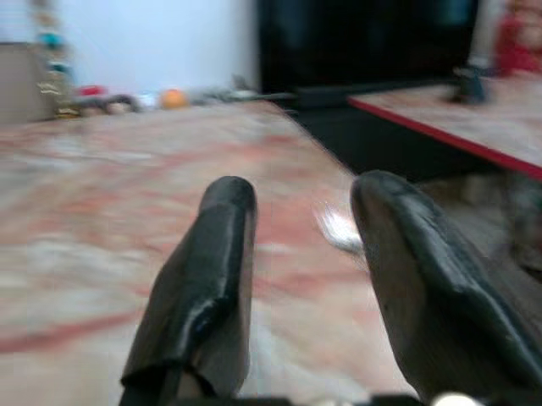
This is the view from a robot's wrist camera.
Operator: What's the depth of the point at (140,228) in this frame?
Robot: 30.7 centimetres.
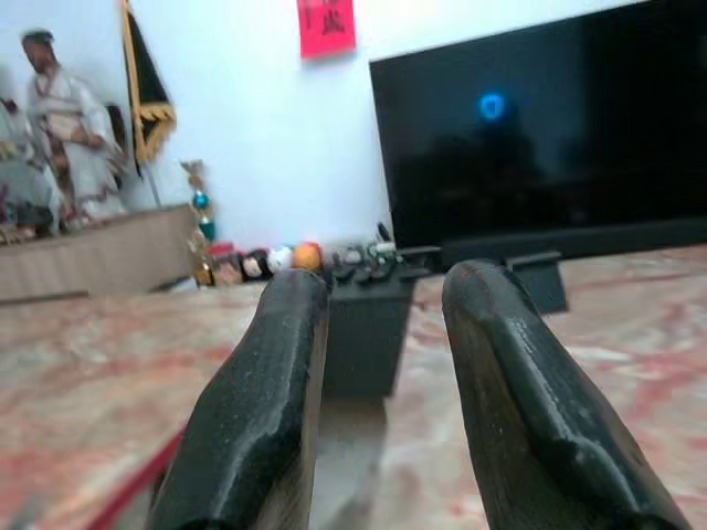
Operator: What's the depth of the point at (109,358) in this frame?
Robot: 74.4 centimetres.
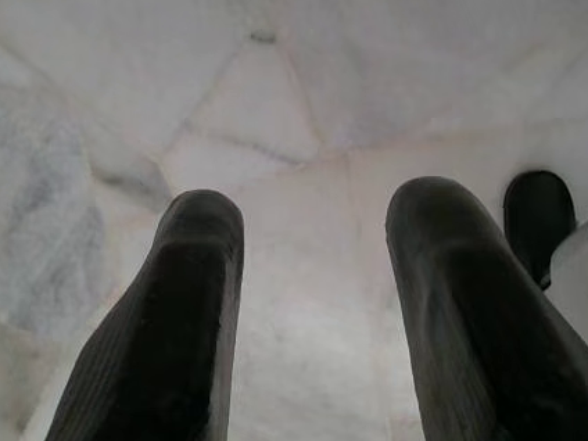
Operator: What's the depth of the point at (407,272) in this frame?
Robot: 9.2 centimetres.
